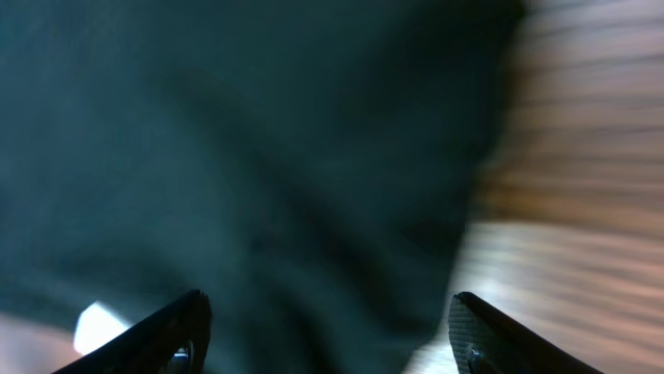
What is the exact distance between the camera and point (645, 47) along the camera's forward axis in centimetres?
8.4

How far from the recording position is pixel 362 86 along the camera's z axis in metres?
0.116

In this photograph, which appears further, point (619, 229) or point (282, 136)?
point (282, 136)

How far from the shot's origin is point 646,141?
9.0 cm

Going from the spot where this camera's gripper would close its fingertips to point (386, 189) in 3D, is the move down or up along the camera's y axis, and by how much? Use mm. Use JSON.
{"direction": "up", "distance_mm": 33}

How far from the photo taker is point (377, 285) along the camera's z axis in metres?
0.139

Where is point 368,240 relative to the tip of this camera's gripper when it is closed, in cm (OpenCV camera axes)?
(1.6, -1.3, 3.9)

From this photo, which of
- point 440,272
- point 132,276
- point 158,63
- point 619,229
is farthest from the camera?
point 132,276

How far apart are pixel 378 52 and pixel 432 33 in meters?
0.018

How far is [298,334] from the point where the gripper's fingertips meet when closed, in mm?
83

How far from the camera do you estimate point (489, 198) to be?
0.365ft

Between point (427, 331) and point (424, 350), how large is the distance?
1.0cm

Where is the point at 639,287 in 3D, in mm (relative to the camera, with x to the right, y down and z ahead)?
(94, 31, 101)

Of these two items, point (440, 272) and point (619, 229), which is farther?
point (440, 272)

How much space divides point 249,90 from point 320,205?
0.177 ft

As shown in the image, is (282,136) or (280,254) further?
(280,254)

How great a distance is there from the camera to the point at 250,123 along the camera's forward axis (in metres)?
0.139

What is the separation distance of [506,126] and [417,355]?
0.330ft

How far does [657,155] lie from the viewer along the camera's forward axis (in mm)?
90

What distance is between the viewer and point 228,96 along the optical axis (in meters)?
0.139

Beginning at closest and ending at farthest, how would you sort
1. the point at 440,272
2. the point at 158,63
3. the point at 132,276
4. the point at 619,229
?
the point at 619,229 < the point at 440,272 < the point at 158,63 < the point at 132,276

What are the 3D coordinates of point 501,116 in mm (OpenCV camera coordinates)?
(53, -21, 102)

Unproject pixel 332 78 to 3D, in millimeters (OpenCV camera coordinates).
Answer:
(1, -38, 119)

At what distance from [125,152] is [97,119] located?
2.4 cm

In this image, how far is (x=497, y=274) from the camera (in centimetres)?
11.8

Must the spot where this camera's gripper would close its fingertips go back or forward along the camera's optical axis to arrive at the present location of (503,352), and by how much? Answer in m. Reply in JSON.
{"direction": "back", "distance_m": 0.028}

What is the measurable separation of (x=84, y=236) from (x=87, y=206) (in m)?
0.026
